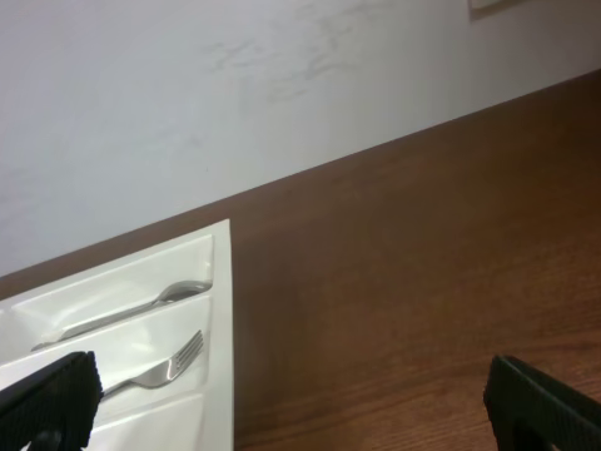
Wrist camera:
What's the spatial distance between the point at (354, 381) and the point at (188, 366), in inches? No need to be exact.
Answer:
Straight line: 6 inches.
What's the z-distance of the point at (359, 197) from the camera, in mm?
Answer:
Close to 509 millimeters.
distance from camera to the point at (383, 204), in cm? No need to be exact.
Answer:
The camera is 48 centimeters from the point at (383, 204).
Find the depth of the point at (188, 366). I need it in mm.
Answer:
The depth is 344 millimeters.
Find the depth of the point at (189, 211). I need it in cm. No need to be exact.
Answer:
63 centimeters, roughly.
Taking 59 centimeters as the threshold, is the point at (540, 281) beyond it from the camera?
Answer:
no
